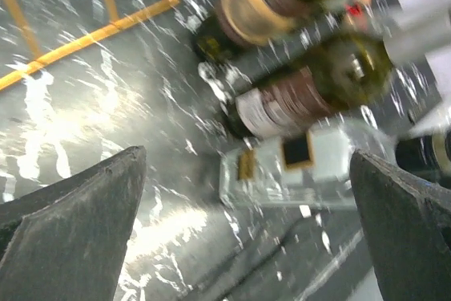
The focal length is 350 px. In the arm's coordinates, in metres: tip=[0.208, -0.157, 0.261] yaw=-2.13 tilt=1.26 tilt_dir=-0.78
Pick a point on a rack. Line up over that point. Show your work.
Rack: pixel (62, 50)
Going straight down, the gripper lands at: (110, 193)
Gap right in the picture ≈ -0.064 m
Gap up in the picture ≈ 0.138 m
Picture right, in the arm's axes = (cos(yaw), sin(yaw)) = (cos(-2.13), sin(-2.13)) = (-0.531, -0.848)
Picture up, in the arm's axes = (-sin(yaw), cos(yaw)) = (0.848, -0.531)
Move = gap right * picture right + gap up * picture up = -0.064 * (-0.531, -0.848) + 0.138 * (0.848, -0.531) = (0.151, -0.019) m
Goal = tip + move = (0.208, -0.157) + (0.151, -0.019) = (0.359, -0.176) m
Distance to move = sqrt(0.151^2 + (-0.019)^2) = 0.152 m
Lined up before moving (within 0.02 m)? 0.152 >= 0.02, so no
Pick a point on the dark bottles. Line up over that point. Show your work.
Dark bottles: pixel (319, 80)
Going straight down, the gripper lands at: (110, 193)
Gap right in the picture ≈ 0.125 m
Gap up in the picture ≈ 0.090 m
Picture right, in the arm's axes = (cos(yaw), sin(yaw)) = (cos(-2.13), sin(-2.13)) = (-0.531, -0.848)
Picture up, in the arm's axes = (-sin(yaw), cos(yaw)) = (0.848, -0.531)
Move = gap right * picture right + gap up * picture up = 0.125 * (-0.531, -0.848) + 0.090 * (0.848, -0.531) = (0.010, -0.154) m
Goal = tip + move = (0.208, -0.157) + (0.010, -0.154) = (0.218, -0.311) m
Distance to move = sqrt(0.010^2 + (-0.154)^2) = 0.154 m
Lined up before moving (within 0.02 m)? 0.154 >= 0.02, so no
